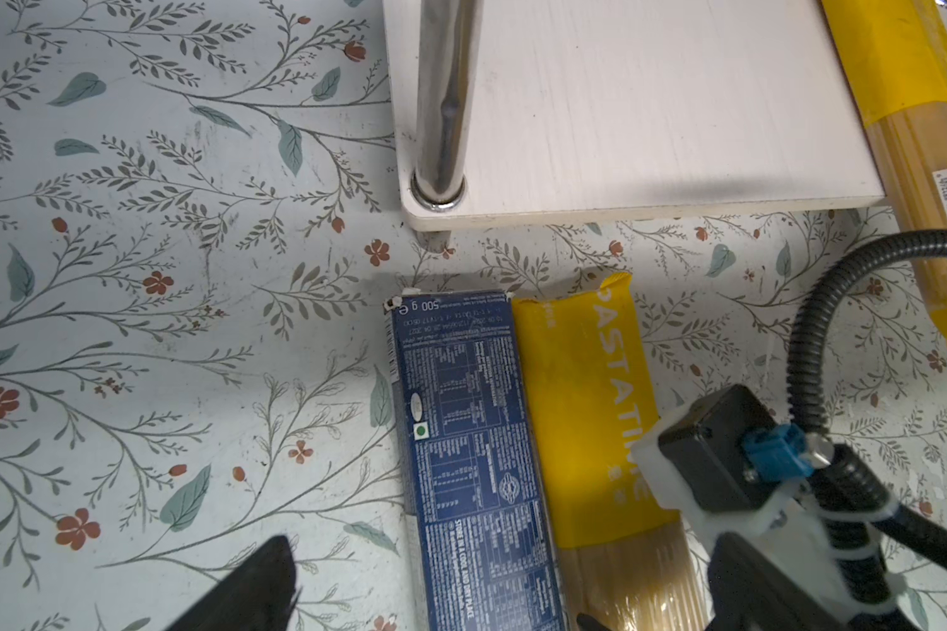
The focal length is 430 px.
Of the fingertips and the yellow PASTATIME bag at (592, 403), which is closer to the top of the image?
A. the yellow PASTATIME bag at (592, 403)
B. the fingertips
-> A. the yellow PASTATIME bag at (592, 403)
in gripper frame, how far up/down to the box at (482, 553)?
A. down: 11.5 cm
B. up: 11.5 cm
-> A. down: 11.5 cm
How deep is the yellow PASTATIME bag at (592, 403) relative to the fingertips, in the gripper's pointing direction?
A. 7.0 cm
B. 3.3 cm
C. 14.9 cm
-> C. 14.9 cm
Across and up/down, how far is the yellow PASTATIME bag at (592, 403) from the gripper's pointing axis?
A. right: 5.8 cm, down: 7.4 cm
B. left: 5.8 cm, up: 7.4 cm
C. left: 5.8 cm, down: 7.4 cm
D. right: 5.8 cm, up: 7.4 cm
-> A. right: 5.8 cm, down: 7.4 cm
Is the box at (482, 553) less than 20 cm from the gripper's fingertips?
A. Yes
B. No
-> A. Yes
